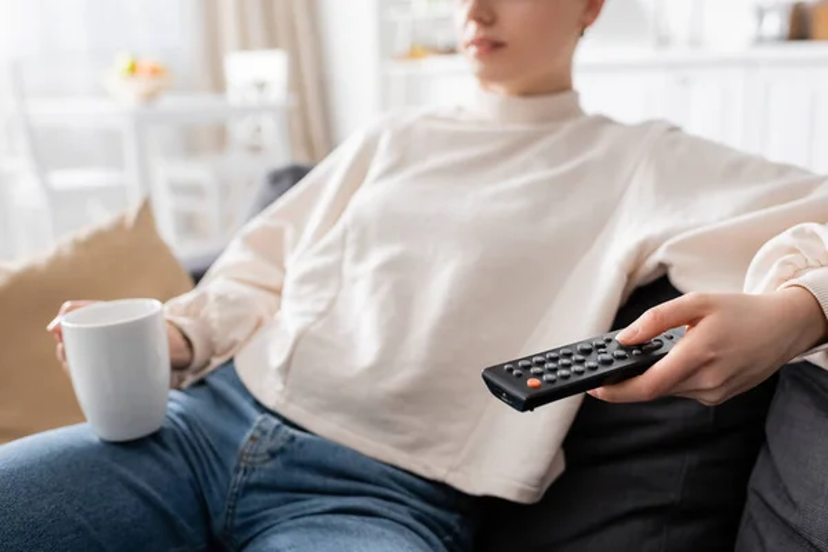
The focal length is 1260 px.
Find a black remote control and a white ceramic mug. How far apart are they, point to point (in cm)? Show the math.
Black remote control: at (574, 369), depth ~ 85.8 cm
White ceramic mug: at (119, 366), depth ~ 99.7 cm
Gap across the image ~ 34.3 cm
Depth gap = 99.7 - 85.8 = 13.9 cm
Straight-line distance = sqrt(gap across the image**2 + depth gap**2) = sqrt(34.3**2 + 13.9**2) = 37.0 cm
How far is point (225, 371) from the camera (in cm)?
115.7
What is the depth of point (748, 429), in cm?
103.6
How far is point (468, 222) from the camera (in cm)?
109.7
